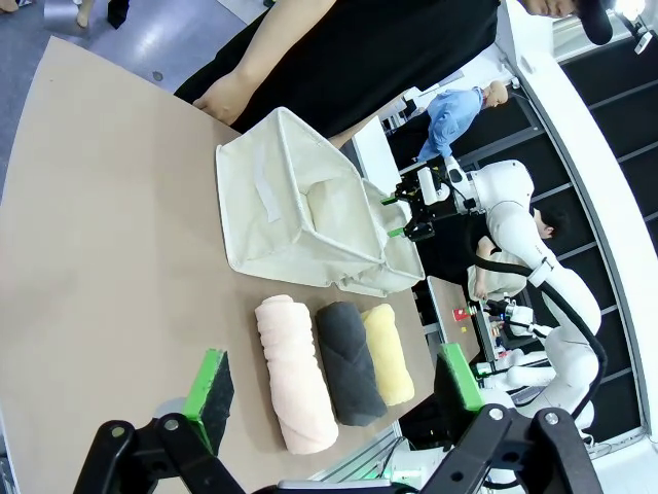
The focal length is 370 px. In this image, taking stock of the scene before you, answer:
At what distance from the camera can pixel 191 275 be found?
0.44 metres

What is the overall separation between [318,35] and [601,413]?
4404 mm

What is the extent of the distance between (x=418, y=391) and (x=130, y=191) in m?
0.88

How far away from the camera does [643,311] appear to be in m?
2.81

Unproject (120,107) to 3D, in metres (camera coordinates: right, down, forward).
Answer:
(-0.272, -0.191, 0.412)

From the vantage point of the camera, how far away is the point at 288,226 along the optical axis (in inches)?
18.90

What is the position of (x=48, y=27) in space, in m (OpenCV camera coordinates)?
(-1.251, -1.010, 1.097)

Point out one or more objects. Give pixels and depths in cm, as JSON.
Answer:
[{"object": "yellow towel", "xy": [388, 351], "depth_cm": 73.4}, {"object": "dark grey towel", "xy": [349, 360], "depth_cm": 58.3}, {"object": "pale pink towel", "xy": [295, 376], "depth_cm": 45.6}]

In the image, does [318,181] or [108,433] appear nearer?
[108,433]

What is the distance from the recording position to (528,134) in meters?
3.66

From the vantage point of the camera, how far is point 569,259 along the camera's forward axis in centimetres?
345.9

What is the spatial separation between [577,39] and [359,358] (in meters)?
4.64

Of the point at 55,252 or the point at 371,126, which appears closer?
the point at 55,252

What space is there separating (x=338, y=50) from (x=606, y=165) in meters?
3.98

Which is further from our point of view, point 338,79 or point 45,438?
point 338,79

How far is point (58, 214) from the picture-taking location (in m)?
0.30

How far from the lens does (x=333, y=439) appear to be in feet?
1.45

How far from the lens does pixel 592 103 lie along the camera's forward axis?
10.698ft
